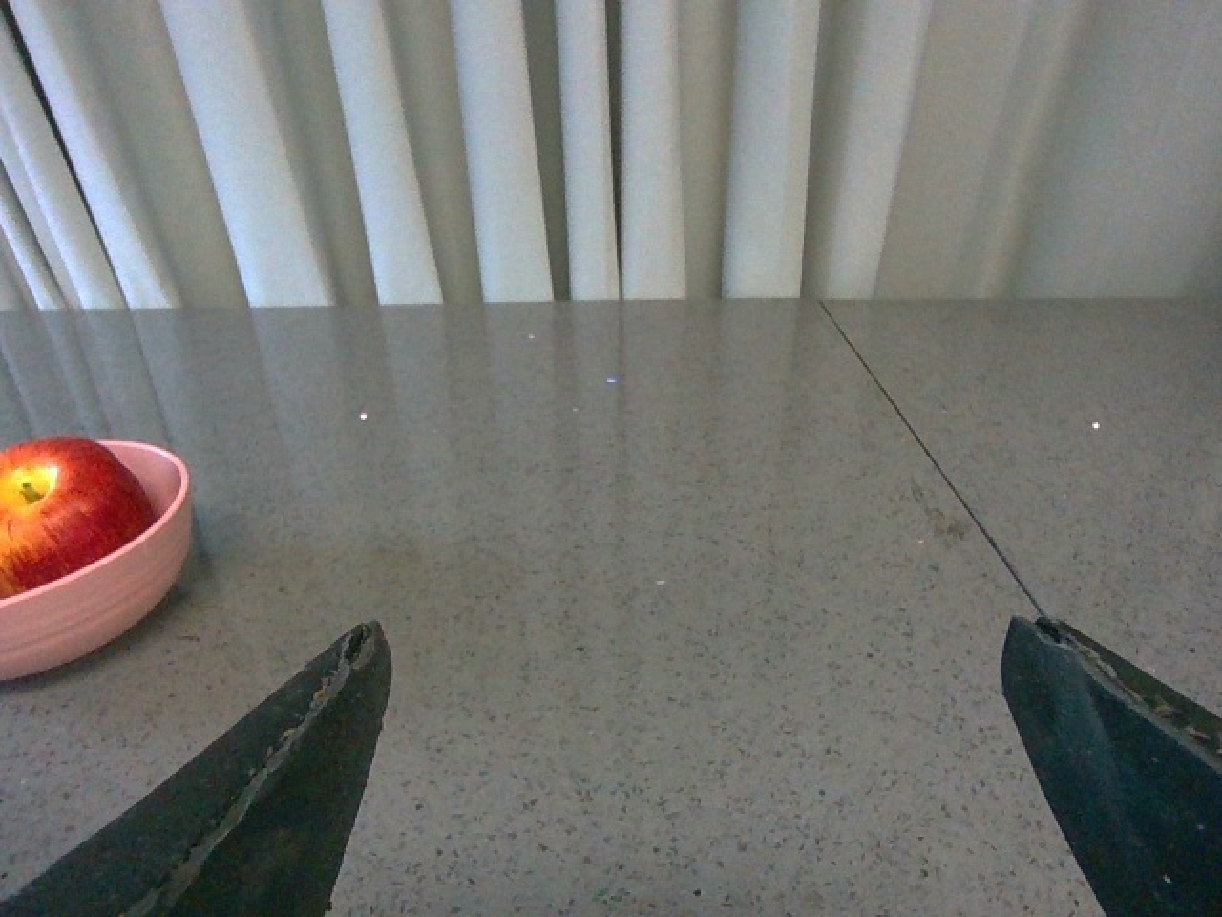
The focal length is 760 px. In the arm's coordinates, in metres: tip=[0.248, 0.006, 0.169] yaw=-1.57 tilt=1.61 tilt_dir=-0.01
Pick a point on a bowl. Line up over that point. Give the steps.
Bowl: pixel (96, 583)
Spot straight below the gripper: below the picture
Error right in the picture: about -0.207 m
Error up in the picture: about 0.155 m
Picture right, in the arm's axes = (cos(yaw), sin(yaw)) = (cos(-1.57), sin(-1.57)) = (0.001, -1.000)
Picture up, in the arm's axes = (-sin(yaw), cos(yaw)) = (1.000, 0.001)
Move = error right * picture right + error up * picture up = -0.207 * (0.001, -1.000) + 0.155 * (1.000, 0.001) = (0.155, 0.207) m
Goal = tip + move = (0.248, 0.006) + (0.155, 0.207) = (0.403, 0.213) m
Distance to move = sqrt(0.155^2 + 0.207^2) = 0.259 m
Lined up already (within 0.02 m)? 0.259 >= 0.02, so no
